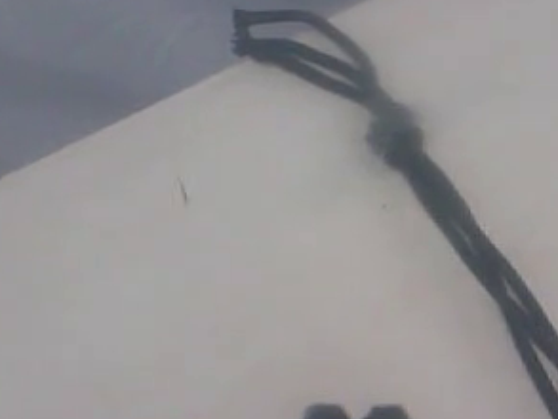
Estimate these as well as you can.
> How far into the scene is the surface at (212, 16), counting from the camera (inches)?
The depth is 27.0 in.
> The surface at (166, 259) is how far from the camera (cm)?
52.6 cm, roughly.
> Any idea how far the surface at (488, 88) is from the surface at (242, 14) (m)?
About 0.191 m apart.
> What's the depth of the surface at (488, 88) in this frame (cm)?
I'd estimate 55.1 cm.
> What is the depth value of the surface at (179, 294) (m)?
That's 0.507 m.
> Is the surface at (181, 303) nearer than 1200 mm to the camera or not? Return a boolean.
true
